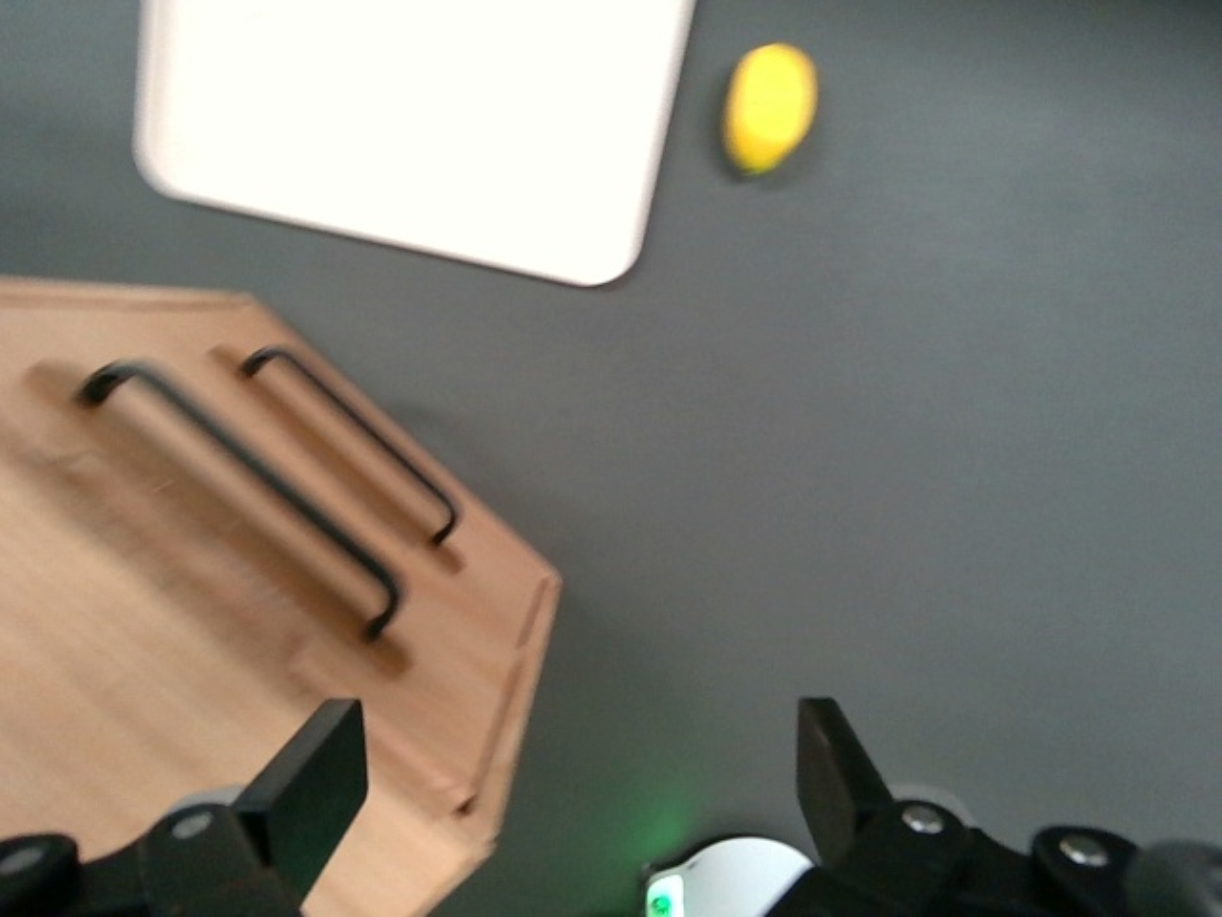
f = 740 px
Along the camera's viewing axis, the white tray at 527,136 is twenty-two inches out.
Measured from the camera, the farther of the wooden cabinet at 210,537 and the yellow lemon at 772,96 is the yellow lemon.
